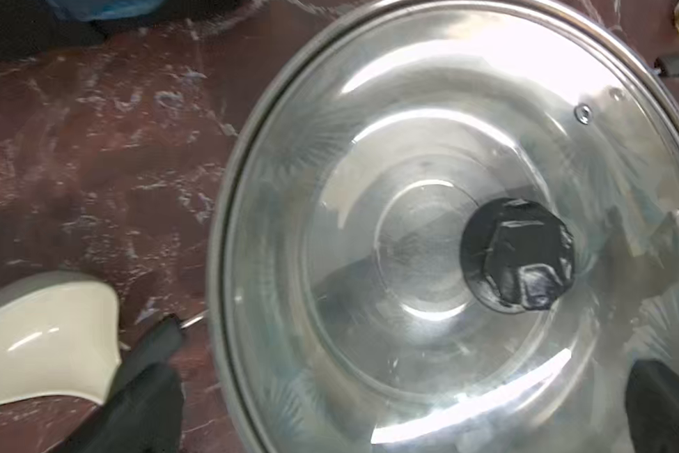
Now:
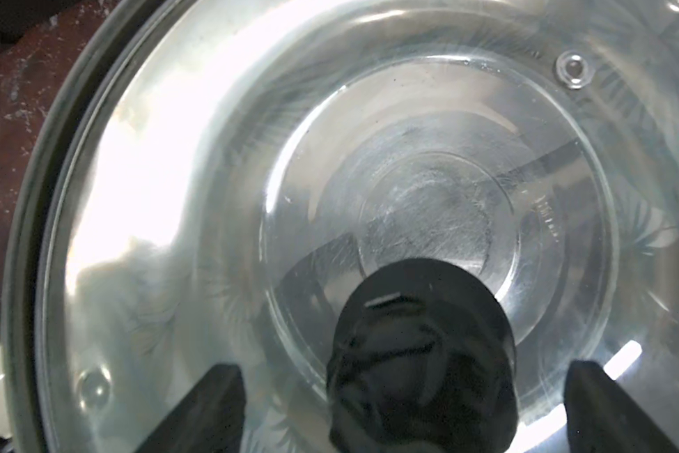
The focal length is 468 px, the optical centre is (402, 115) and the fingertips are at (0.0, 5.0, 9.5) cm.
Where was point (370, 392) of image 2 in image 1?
[517, 238]
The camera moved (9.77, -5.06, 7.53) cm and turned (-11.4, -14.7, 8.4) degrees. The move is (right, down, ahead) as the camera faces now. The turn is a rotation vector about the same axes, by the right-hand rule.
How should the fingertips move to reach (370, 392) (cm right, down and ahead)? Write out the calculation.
Match in image 1: (517, 238)
Lens distortion: small
Without the rotation = (517, 238) rotated by (11.4, 14.7, -8.4) degrees = (662, 121)
Shift in x = 662 − 370 = 292 px
Pixels from centre = 662 − 402 = 260 px
Depth = (focal length × move right − pixels from centre × move ahead) ÷ shift = (468 × 9.77 − 260 × 7.53) ÷ 292 = (4572.36 − 1957.8) ÷ 292 = 2614.56 ÷ 292 = 9.0 cm
Right of the camera ≈ -0.6 cm
Down from the camera ≈ 4.9 cm
Offset = (right, down, depth) − fingertips = (-0.6, 4.9, 9.0) − (0.0, 5.0, 9.5) = (-0.6, -0.1, -0.5) cm
Would the fingertips close on that exact spot? yes
